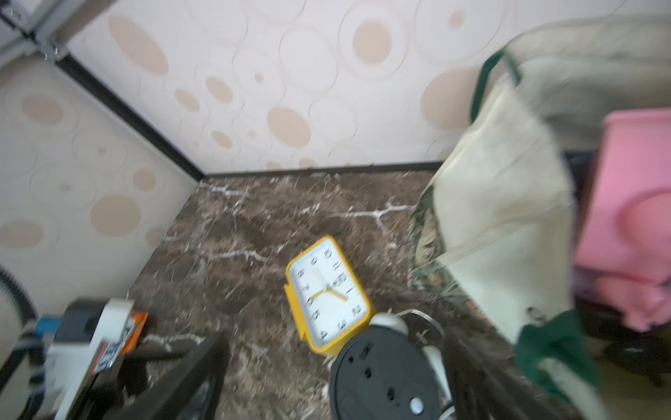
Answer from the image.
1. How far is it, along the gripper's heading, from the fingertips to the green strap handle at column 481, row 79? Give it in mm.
300 mm.
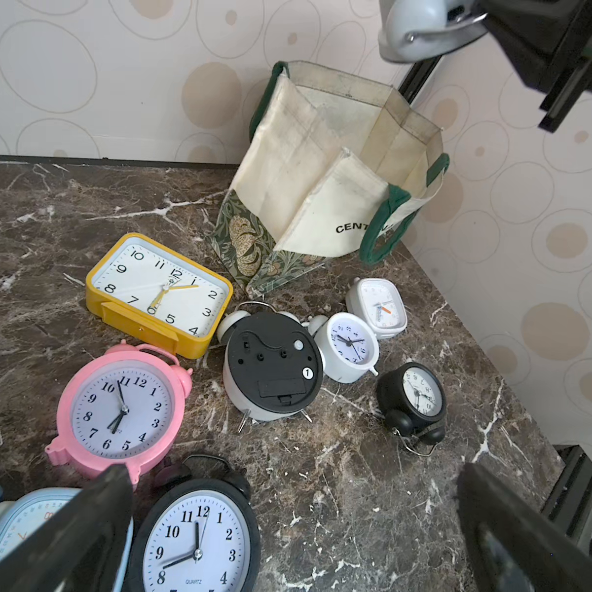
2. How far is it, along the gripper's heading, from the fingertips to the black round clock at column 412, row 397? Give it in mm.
279 mm.
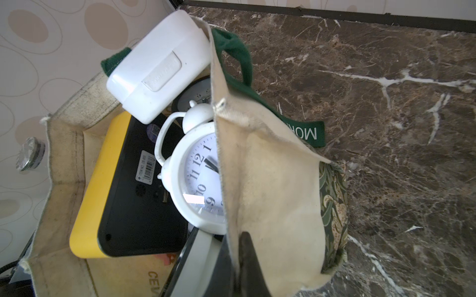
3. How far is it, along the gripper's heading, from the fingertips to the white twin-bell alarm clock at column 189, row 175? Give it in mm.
47 mm.
